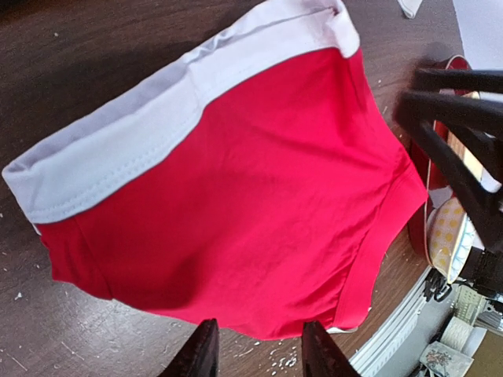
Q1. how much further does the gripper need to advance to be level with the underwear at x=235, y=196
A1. about 5 cm

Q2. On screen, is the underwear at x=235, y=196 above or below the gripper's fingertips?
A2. above

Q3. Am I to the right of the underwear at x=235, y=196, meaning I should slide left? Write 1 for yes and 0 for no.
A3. 1

